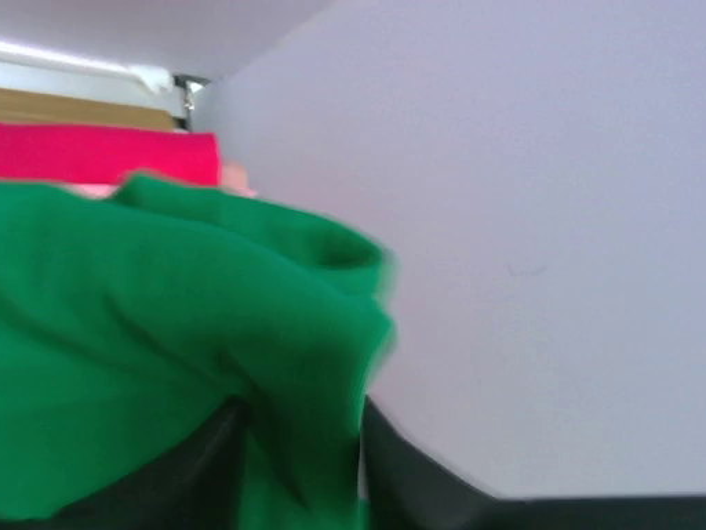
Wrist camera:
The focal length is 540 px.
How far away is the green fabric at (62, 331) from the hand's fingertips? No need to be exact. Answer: ~7 cm
